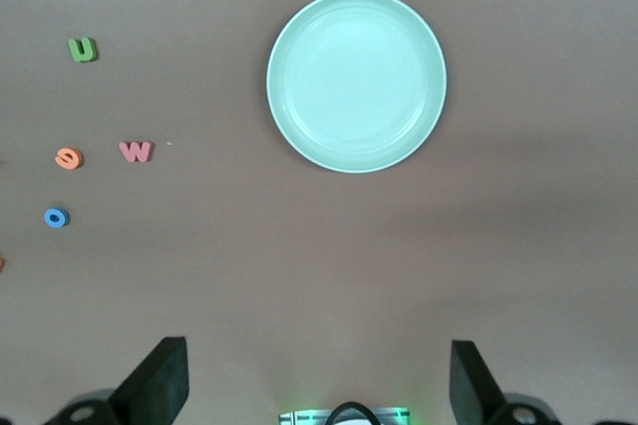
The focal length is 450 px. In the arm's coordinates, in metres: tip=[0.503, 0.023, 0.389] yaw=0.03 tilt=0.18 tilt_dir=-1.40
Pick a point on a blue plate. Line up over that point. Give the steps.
Blue plate: pixel (358, 80)
Spot straight below the gripper: (331, 142)
Error right in the image ≈ 0.033 m
Error up in the image ≈ 0.072 m
Image right, in the arm's axes = (cos(yaw), sin(yaw)) = (cos(0.03), sin(0.03)) = (1.000, 0.030)
Image up, in the arm's axes = (-sin(yaw), cos(yaw)) = (-0.030, 1.000)
Move = error right · image right + error up · image up = 0.033 · (1.000, 0.030) + 0.072 · (-0.030, 1.000) = (0.031, 0.073) m
Target = tip + move = (0.503, 0.023) + (0.031, 0.073) = (0.534, 0.096) m
Distance to move = √(0.031² + 0.073²) = 0.079 m
Lined up to begin with (within 0.02 m)? 0.079 ≥ 0.02, so no
